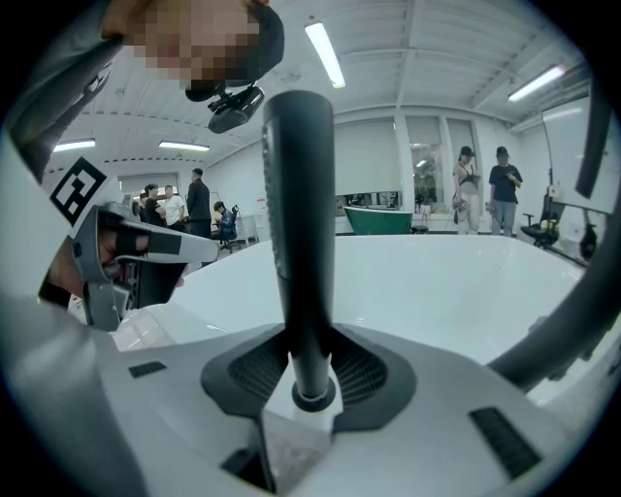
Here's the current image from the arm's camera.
Query: Which is the closer of the two, pixel (442, 215) or pixel (206, 312)?
Result: pixel (206, 312)
Query: What distance separates pixel (207, 162) from the camera? Give it in m. No need to be exact. Leave out the unit.
Result: 3.5
Query: Let me check the distance from pixel (206, 312) to pixel (207, 162). Give it in m. No need to be exact. Leave out the unit.
Result: 5.3
